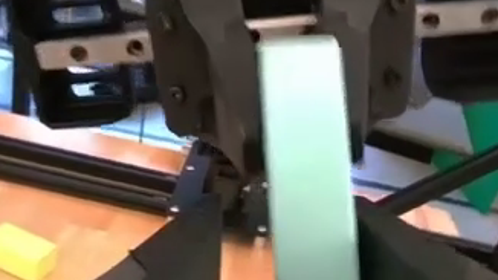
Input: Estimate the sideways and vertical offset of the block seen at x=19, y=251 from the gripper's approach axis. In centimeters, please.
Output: left by 22.0 / down by 21.0
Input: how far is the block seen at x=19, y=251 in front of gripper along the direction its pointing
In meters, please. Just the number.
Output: 0.302
